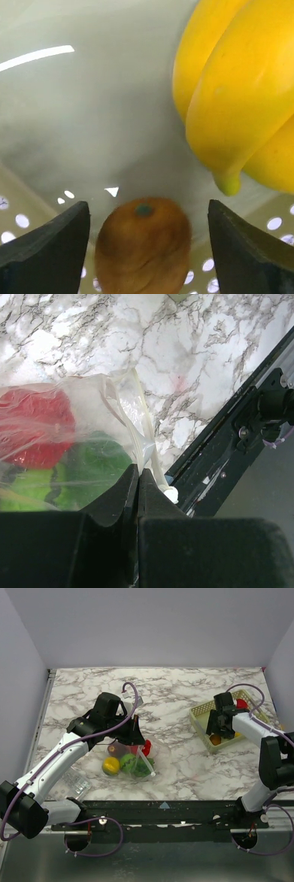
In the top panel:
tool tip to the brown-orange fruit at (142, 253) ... 2 cm.
